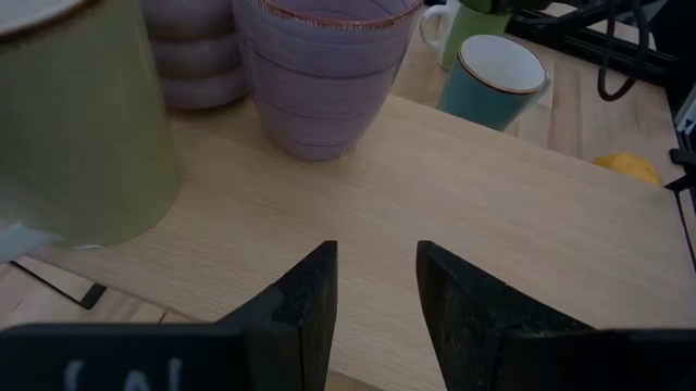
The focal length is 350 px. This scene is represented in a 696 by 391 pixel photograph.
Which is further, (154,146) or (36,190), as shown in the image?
(154,146)

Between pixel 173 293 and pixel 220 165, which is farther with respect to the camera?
pixel 220 165

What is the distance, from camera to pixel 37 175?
123 mm

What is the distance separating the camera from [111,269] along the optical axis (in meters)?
0.17

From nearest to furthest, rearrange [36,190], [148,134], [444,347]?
[444,347] → [36,190] → [148,134]

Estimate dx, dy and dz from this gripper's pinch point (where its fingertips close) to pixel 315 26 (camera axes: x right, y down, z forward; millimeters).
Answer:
(-24, -86, 25)

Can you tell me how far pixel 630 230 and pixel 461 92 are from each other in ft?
0.68

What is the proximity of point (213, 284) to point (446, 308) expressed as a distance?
13.4 cm

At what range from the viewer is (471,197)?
0.23m

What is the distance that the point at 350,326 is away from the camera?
0.18 metres

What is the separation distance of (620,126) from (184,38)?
640 mm

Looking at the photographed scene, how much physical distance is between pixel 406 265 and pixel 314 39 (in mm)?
127

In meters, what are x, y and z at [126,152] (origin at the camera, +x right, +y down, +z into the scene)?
(-0.091, -0.019, 0.143)

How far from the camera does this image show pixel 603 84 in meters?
0.61

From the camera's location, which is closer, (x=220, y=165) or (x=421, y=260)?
(x=421, y=260)

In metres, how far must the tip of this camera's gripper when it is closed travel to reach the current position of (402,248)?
0.10

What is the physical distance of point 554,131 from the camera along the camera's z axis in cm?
52.4

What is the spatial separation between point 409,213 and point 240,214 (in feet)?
0.33

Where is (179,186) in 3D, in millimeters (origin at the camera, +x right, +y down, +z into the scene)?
(-100, -8, 205)

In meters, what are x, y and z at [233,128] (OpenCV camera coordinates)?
(-0.078, -0.047, 0.234)

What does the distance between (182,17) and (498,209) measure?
215mm

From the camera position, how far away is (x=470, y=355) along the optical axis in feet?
0.23

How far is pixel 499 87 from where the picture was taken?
1.158 feet

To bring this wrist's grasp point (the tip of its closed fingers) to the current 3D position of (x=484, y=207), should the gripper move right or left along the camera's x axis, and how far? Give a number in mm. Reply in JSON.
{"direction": "right", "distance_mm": 78}

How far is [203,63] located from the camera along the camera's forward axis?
0.659 feet

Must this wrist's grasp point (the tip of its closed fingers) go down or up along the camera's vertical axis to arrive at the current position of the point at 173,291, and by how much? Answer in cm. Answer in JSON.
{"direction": "down", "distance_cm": 2.7}

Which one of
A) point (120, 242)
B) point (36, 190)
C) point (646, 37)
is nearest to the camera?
point (36, 190)
